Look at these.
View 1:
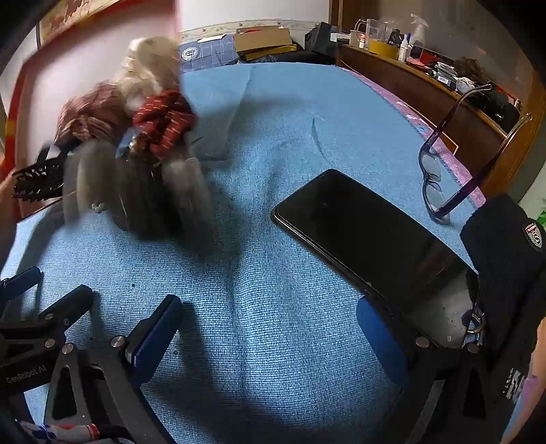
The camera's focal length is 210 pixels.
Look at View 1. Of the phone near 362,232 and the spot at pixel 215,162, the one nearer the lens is the phone near 362,232.
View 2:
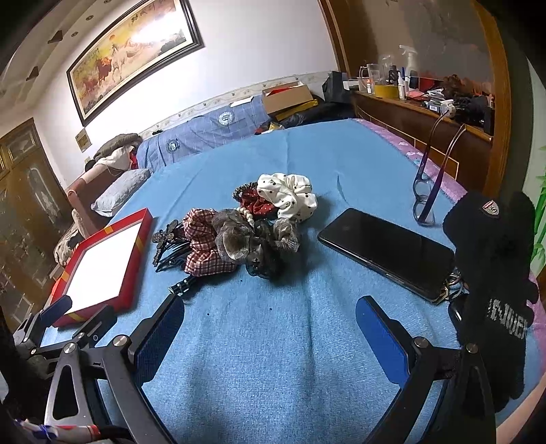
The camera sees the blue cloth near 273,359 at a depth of 16 cm.
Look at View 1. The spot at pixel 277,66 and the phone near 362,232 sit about 55 cm from each other.
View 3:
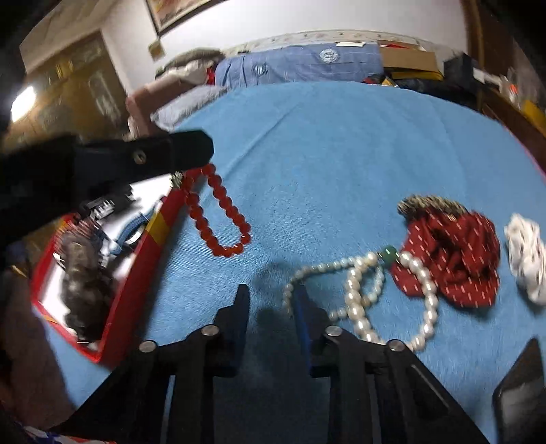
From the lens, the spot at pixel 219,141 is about 30 cm away.
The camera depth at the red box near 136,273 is 14 cm.
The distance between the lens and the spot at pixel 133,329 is 13 cm.
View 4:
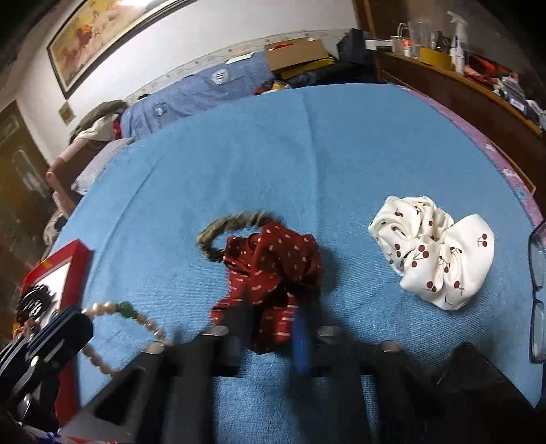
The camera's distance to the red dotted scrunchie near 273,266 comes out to 11 cm.
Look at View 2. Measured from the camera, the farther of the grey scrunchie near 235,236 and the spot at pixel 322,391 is the grey scrunchie near 235,236.
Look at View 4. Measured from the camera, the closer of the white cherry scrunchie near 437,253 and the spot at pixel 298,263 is the white cherry scrunchie near 437,253.
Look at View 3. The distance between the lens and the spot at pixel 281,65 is 120 cm.
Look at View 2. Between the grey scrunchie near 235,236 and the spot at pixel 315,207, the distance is 12 cm.
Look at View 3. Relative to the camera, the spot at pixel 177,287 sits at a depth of 15 cm.
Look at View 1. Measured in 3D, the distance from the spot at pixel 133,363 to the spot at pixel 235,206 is 13 cm.
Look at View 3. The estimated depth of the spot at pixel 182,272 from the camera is 16 cm.
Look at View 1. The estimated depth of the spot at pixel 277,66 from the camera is 43 cm.
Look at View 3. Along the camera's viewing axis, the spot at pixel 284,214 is 18 cm out.
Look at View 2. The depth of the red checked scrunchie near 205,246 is 24 cm.
